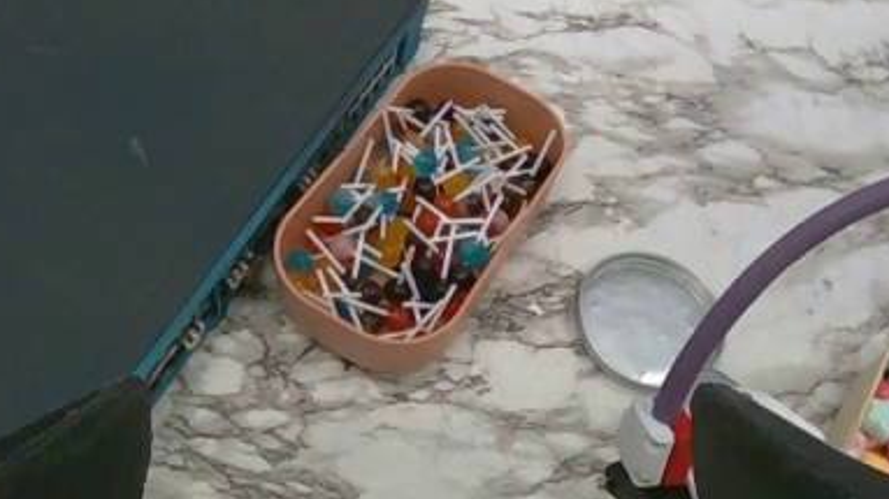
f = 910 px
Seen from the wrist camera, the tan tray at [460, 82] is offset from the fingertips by 0.7 cm to the right.
